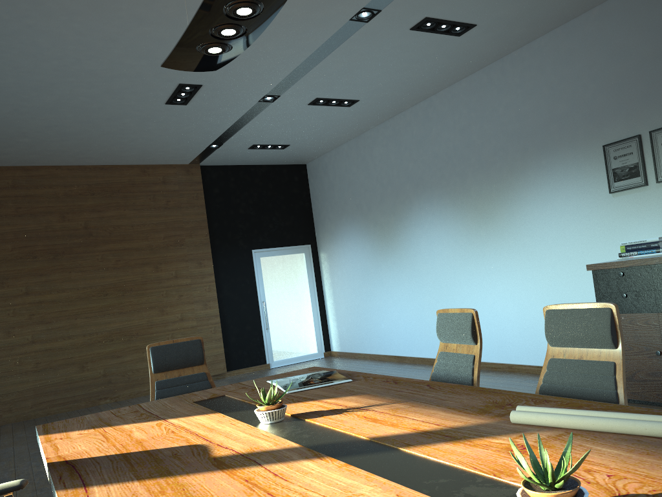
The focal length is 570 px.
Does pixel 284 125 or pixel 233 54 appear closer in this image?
pixel 233 54

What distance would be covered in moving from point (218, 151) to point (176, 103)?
2.49 meters

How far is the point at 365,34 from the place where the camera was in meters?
5.55

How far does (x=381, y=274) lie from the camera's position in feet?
30.4

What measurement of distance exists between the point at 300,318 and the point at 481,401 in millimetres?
8438

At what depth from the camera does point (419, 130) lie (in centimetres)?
807

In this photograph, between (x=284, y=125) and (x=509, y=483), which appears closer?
(x=509, y=483)

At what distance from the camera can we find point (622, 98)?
5.48 meters

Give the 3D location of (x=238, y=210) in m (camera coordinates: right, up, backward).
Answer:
(-1.66, 1.15, -10.26)

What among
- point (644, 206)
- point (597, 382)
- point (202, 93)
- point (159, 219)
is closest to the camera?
point (597, 382)

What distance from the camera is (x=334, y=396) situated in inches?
114

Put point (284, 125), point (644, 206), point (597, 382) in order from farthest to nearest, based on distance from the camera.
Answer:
point (284, 125)
point (644, 206)
point (597, 382)

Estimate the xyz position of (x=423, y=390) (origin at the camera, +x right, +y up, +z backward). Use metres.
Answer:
(0.44, -0.56, -2.76)

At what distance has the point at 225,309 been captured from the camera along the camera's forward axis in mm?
9995

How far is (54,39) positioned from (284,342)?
6704 mm

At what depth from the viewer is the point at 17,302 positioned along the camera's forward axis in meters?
8.34

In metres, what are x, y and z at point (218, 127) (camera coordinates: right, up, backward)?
(-1.56, 2.03, -7.92)

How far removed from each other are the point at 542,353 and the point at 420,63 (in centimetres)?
360

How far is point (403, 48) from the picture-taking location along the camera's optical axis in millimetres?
6003

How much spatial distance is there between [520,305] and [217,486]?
5.73 meters

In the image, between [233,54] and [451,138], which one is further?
[451,138]

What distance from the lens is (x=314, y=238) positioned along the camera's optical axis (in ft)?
36.0

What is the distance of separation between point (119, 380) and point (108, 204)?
276 centimetres
